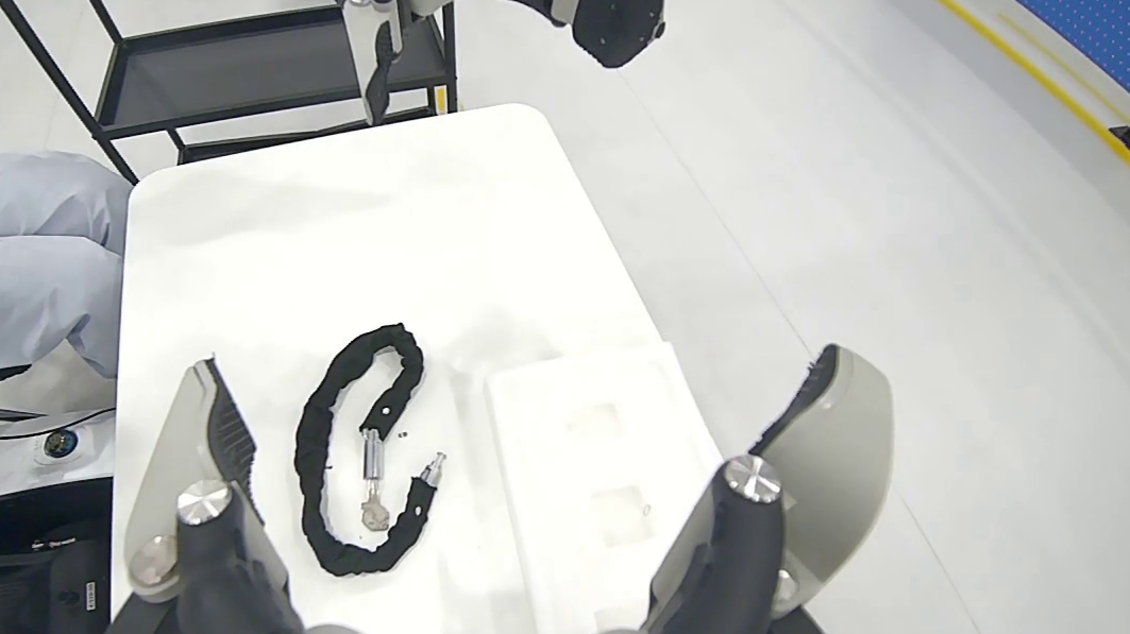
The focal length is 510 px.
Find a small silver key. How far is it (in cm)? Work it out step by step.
Pixel: (372, 514)
Opposite edges: (375, 431), (375, 531)
Size in the image = 531 - 431 = 100 px
Real size ≈ 9.6 cm
Distance from the camera = focal length × real size / size in the image = 510 × 9.6 / 100 = 49.0 cm
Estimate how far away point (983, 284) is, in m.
1.438
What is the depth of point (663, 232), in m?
1.476
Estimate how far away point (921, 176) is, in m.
1.640
